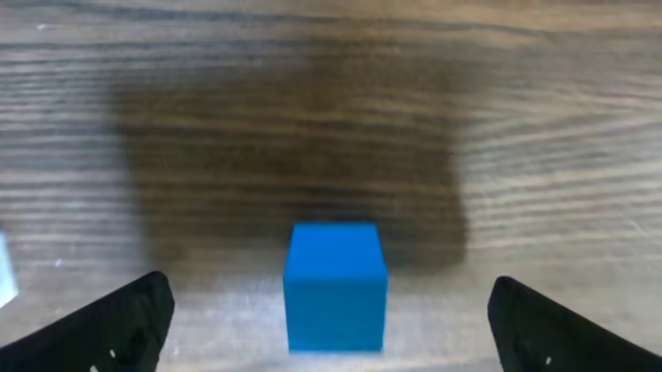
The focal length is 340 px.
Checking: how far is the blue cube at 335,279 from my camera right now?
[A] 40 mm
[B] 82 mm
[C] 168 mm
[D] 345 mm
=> B
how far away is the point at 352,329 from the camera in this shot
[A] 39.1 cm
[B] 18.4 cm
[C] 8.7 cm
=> C
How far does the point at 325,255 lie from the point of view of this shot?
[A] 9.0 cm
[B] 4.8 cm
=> A
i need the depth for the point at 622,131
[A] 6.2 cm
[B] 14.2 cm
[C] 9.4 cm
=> C
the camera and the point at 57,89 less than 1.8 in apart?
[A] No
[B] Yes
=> A
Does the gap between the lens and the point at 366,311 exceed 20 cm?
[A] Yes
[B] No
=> B
